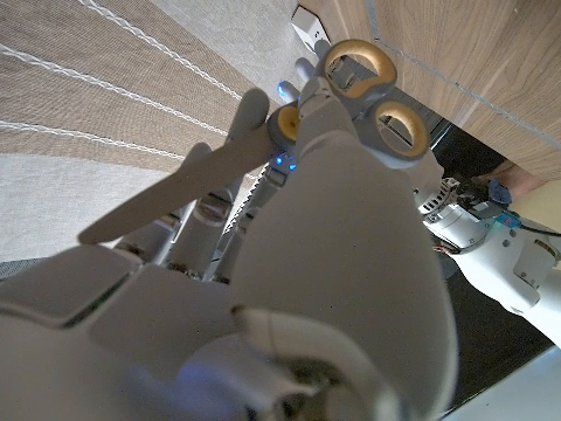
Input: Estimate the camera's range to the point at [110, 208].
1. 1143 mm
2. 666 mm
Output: 2
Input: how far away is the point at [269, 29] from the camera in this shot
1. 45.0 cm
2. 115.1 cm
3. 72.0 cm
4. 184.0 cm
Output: 3
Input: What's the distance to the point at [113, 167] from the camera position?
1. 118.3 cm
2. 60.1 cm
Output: 2
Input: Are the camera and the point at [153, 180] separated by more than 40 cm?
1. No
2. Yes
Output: 2
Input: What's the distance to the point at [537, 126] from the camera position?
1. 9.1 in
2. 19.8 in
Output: 2
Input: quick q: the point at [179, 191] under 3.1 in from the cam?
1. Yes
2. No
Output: 2
